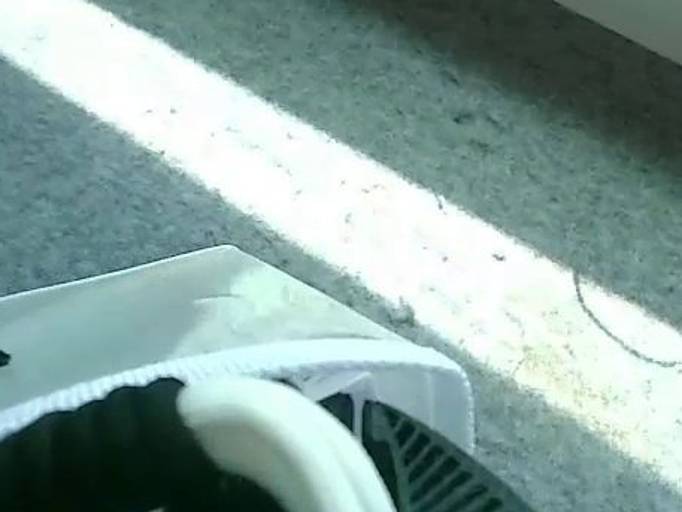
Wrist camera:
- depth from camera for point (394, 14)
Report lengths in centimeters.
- roughly 43.3 cm
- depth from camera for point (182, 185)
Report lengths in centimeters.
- roughly 34.7 cm
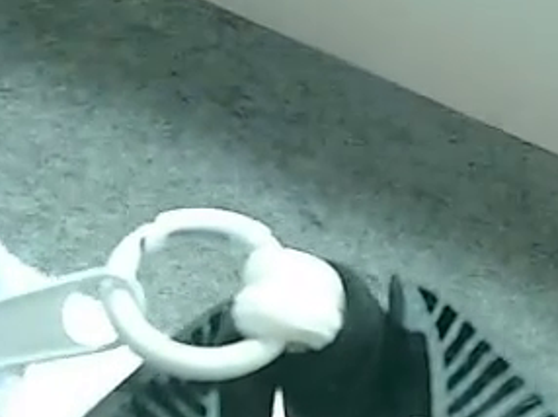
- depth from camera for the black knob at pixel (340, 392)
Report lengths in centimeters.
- roughly 12.1 cm
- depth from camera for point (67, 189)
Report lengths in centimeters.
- roughly 35.6 cm
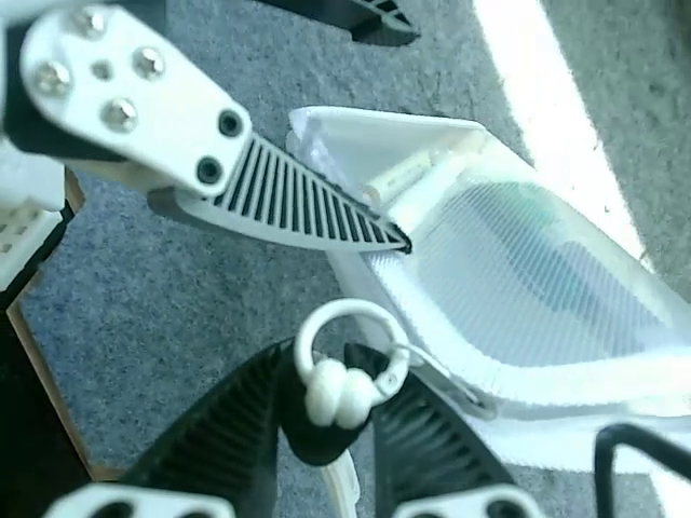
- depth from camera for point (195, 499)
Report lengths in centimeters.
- roughly 7.6 cm
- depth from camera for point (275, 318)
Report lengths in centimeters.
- roughly 27.9 cm
